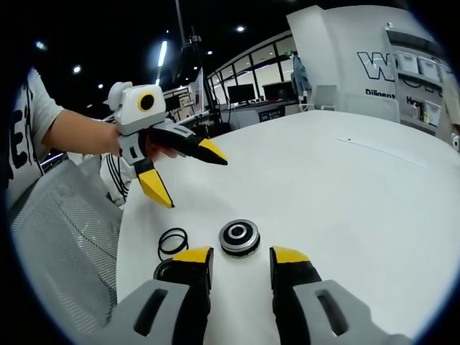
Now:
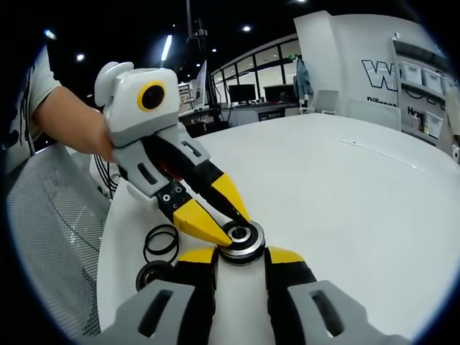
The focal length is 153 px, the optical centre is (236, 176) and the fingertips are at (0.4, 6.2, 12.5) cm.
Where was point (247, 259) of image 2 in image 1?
[245, 252]
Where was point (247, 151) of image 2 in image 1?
[247, 155]
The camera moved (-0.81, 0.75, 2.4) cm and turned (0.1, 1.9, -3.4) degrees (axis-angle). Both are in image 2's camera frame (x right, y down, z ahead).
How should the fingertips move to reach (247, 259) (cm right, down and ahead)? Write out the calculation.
Match in image 1: (245, 252)
Lens distortion: noticeable, but triangulation still works here
Corrected for the turn = (245, 252) rotated by (-0.1, -1.9, 3.4) degrees = (235, 253)
Shift in x = 235 - 247 = -12 px
Pixels from centre = 235 - 236 = -1 px
Depth = (focal length * move right - pixels from centre * move ahead) / shift = (153 * (-0.81) - (-1) * 2.4) / (-12) = (-123.93 - (-2.4)) / (-12) = -121.53 / (-12) = 10.1 cm
Right of the camera: about 0.8 cm
Down from the camera: about 6.1 cm
From the fingertips = (right, down, depth) - fingertips = (0.8, 6.1, 10.1) - (0.4, 6.2, 12.5) = (0.4, -0.1, -2.4) cm
Would closing now pinch that exact spot? yes
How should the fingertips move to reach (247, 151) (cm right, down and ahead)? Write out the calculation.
Match in image 1: (247, 155)
Lens distortion: small
Corrected for the turn = (247, 155) rotated by (-0.1, -1.9, 3.4) degrees = (243, 156)
Shift in y = 156 - 151 = 5 px, too small to triangulate
Depth by eye: about 35.9 cm
Right of the camera: about 2.7 cm
Down from the camera: about -6.1 cm
From the fingertips = (right, down, depth) - fingertips = (2.7, -6.1, 35.9) - (0.4, 6.2, 12.5) = (2.3, -12.3, 23.4) cm
Would closing now pinch that exact spot? no
